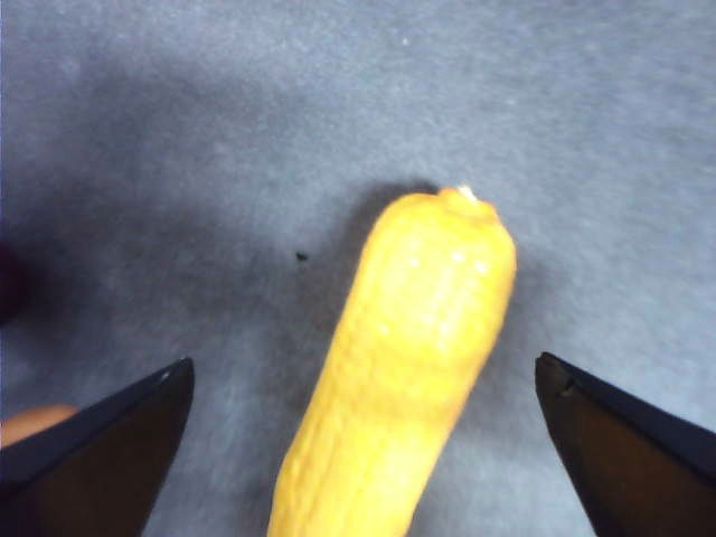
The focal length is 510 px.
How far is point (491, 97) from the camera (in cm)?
16.2
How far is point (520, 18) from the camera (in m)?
0.161
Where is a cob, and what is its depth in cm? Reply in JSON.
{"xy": [404, 358], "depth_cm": 12.5}
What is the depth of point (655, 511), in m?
0.087
